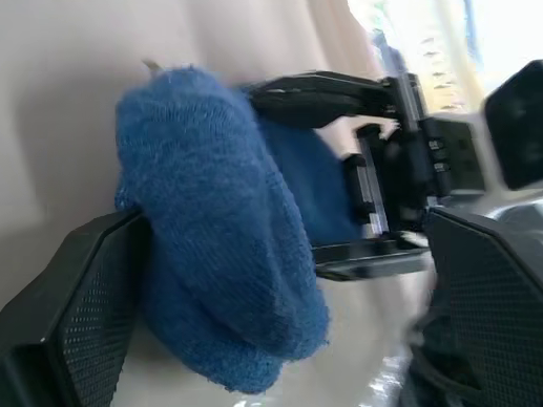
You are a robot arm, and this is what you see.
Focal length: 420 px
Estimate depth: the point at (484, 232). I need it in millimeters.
Roughly 79 millimeters
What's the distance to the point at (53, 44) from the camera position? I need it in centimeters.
Roughly 9.1 centimeters
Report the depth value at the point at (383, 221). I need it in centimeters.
Roughly 19.1 centimeters
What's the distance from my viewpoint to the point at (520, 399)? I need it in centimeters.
Roughly 6.9 centimeters
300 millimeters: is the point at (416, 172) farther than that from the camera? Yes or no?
No
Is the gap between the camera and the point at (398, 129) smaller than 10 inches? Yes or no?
Yes
